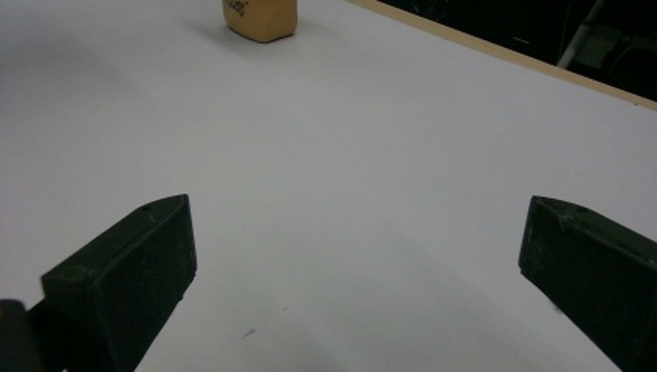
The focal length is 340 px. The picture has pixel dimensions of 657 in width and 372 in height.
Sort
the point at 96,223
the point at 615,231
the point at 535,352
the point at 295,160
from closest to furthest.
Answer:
the point at 615,231 < the point at 535,352 < the point at 96,223 < the point at 295,160

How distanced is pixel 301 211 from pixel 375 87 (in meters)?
0.17

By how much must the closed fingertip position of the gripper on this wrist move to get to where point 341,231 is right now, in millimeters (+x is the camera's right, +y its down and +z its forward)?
(-1, 20, 79)

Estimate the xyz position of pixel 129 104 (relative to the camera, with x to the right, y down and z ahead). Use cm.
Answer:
(-15.7, -6.4, 26.5)

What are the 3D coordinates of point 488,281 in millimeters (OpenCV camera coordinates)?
(84, 50, 175)

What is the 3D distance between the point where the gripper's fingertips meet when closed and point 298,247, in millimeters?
79

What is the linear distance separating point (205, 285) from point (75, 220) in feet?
0.29

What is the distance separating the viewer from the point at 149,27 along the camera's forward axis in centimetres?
37.1

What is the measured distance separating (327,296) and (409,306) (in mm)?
40

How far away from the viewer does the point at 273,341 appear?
14.7cm

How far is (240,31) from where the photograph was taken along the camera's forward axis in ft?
1.19

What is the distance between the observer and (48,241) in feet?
0.57

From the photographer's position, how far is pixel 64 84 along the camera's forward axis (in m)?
0.28

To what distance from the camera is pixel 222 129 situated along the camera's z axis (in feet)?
0.82

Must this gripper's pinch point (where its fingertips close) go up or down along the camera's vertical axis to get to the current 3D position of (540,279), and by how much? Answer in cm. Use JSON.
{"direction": "down", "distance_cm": 1.8}

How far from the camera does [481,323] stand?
0.521 feet

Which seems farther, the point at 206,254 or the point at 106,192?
the point at 106,192

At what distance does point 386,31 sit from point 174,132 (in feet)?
0.94

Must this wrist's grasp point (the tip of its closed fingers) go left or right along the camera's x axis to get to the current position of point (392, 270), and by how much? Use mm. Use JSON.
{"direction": "right", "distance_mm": 25}

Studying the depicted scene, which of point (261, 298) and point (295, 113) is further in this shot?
point (295, 113)

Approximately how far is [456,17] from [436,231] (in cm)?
197.3

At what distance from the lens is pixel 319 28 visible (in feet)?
1.31

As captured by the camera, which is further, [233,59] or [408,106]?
[233,59]

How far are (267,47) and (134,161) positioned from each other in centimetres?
19.8

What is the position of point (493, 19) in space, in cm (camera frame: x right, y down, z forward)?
(83.7, -84.0, 169.0)

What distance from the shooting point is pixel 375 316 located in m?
0.16

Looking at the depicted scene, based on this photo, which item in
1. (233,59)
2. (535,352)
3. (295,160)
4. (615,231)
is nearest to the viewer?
(615,231)
